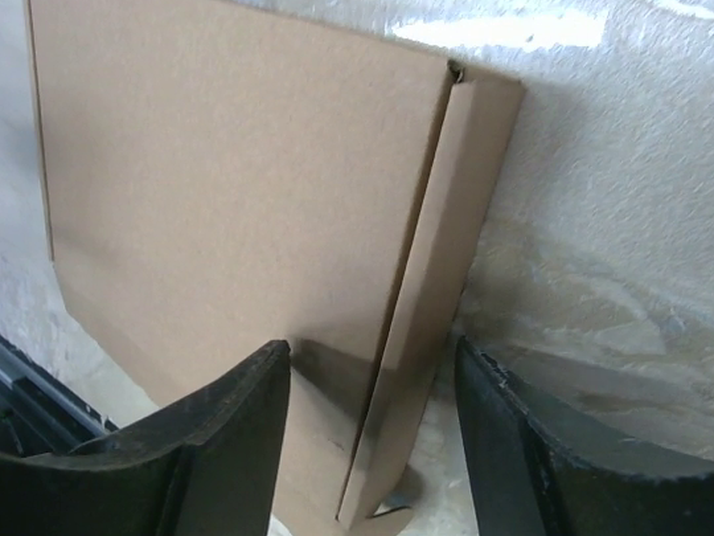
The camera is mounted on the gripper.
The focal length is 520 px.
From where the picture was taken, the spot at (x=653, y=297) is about 113 mm away.
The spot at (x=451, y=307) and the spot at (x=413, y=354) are 18 mm apart.
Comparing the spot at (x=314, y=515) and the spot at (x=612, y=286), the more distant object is the spot at (x=314, y=515).
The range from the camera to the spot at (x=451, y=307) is 142 mm.
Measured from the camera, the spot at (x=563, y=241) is 124 mm away.
